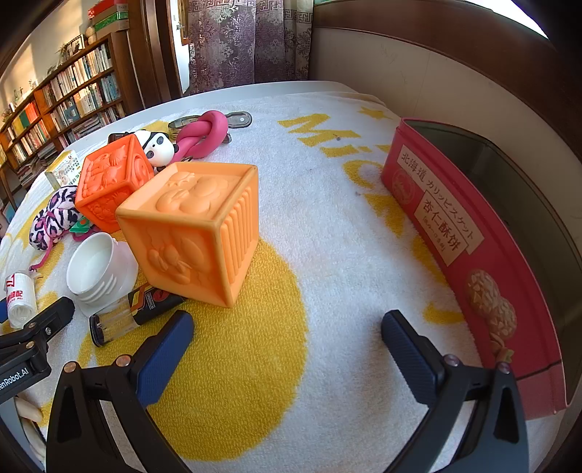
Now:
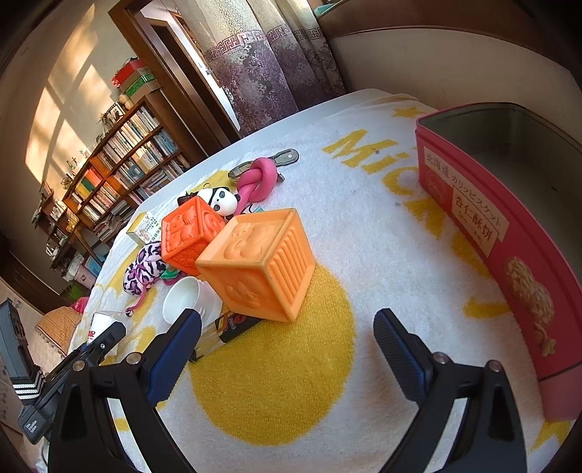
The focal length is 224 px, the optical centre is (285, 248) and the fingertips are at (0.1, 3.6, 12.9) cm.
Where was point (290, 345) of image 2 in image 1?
[225, 336]
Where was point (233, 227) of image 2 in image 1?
[171, 175]
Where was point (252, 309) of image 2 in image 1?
[178, 284]
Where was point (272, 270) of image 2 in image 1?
[222, 234]
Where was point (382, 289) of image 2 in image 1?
[339, 280]
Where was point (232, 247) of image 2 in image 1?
[169, 197]
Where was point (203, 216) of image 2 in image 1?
[134, 159]
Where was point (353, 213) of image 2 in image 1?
[307, 192]
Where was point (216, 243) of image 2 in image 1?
[147, 190]
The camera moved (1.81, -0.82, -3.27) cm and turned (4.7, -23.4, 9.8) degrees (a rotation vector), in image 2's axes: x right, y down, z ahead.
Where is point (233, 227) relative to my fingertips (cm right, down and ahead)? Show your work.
Same point in image 1: (171, 175)
Lens distortion: too large to triangulate
Depth by eye ≈ 15.6 cm
Right of the camera = (x - centre x) · depth / focal length = (233 - 285) · 15.6 / 224 = -3.6 cm
Down from the camera = (y - centre y) · depth / focal length = (227 - 248) · 15.6 / 224 = -1.5 cm
From the fingertips = (right, down, depth) - fingertips = (-3.6, -1.5, 15.6) - (0.1, 3.6, 12.9) = (-3.7, -5.1, 2.7) cm
Is that point where the fingertips would close? no
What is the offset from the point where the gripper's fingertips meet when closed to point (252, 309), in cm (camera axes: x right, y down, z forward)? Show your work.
Same point in image 1: (178, 284)
Lens distortion: too large to triangulate
Depth by eye ≈ 14.4 cm
Right of the camera = (x - centre x) · depth / focal length = (252 - 285) · 14.4 / 224 = -2.1 cm
Down from the camera = (y - centre y) · depth / focal length = (309 - 248) · 14.4 / 224 = 3.9 cm
From the fingertips = (right, down, depth) - fingertips = (-2.1, 3.9, 14.4) - (0.1, 3.6, 12.9) = (-2.2, 0.3, 1.5) cm
Is that point where the fingertips would close? maybe
